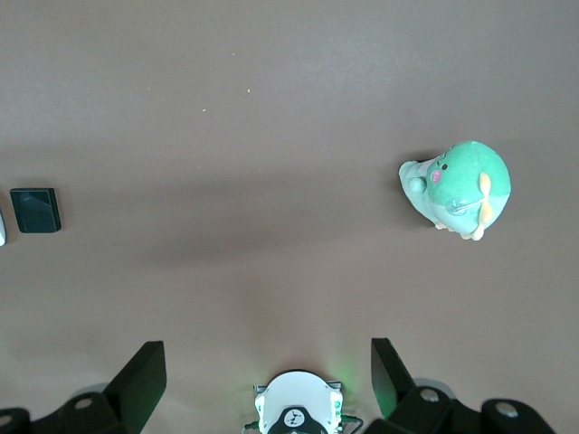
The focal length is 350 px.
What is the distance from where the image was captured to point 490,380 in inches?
28.78

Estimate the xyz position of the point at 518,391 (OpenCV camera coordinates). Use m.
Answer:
(0.483, 0.369, 0.737)

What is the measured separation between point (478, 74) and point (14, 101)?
30.79 inches

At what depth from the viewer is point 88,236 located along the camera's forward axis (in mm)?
667

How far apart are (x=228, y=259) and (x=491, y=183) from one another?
45.7cm

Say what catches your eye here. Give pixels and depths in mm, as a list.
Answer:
- phone (36, 210): 638 mm

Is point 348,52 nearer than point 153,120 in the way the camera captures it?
Yes

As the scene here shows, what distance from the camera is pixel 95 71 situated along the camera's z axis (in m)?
0.581

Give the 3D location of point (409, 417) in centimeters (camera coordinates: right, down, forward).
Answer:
(3.2, 5.4, 9.4)

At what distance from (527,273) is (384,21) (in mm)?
526

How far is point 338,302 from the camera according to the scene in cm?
68.9

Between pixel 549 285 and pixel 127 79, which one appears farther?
pixel 549 285

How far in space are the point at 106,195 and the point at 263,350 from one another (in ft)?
1.424

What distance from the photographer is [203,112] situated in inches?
23.39

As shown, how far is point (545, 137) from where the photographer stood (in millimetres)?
586

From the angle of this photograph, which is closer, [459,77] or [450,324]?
[459,77]

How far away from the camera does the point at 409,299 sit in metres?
0.683

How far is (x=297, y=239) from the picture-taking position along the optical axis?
65.4 cm
